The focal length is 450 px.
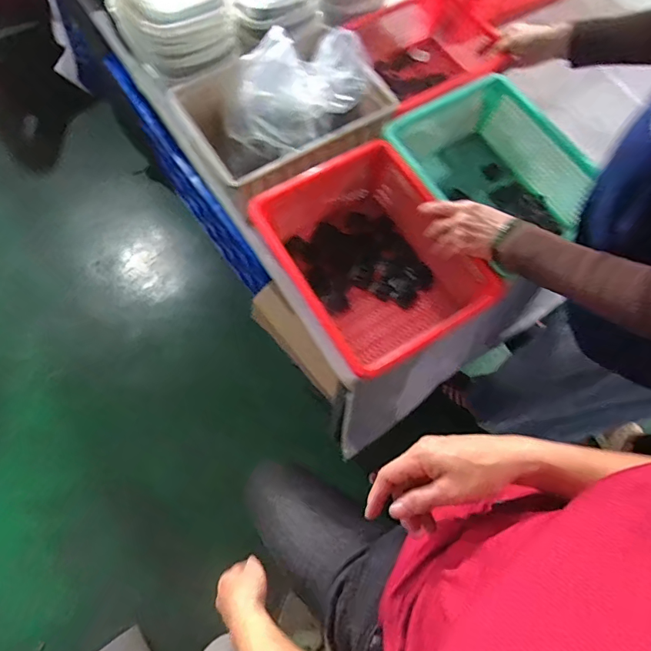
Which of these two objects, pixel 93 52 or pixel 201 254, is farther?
pixel 201 254

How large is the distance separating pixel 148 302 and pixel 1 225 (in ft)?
2.246

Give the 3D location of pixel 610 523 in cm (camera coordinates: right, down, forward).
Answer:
(15.4, 10.7, 24.3)

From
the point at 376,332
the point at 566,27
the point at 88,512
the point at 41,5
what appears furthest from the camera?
the point at 41,5

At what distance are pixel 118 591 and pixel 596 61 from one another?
156.6 cm

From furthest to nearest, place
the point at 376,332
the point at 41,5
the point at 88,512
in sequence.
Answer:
the point at 41,5
the point at 88,512
the point at 376,332

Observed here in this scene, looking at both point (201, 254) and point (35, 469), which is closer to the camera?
point (35, 469)

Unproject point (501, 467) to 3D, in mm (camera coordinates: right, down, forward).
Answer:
(141, 114, 360)

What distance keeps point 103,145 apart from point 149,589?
149.9cm

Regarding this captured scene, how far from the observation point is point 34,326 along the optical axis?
4.655 feet

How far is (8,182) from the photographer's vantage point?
163.4cm

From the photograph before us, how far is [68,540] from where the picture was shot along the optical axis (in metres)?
1.217

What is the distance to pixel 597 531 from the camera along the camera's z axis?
9.56 inches

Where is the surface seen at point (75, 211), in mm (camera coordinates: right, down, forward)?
(-891, -404, 1600)

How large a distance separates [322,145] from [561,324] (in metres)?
0.479

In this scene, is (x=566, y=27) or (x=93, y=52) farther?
(x=93, y=52)

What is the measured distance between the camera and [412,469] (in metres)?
0.388

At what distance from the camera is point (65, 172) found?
1645 millimetres

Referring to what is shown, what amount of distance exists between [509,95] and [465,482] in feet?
2.166

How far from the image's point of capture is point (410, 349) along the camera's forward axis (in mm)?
568

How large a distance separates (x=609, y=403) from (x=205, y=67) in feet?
2.728

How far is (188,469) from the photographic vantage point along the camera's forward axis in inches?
50.98

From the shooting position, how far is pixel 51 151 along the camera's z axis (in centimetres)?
165.7
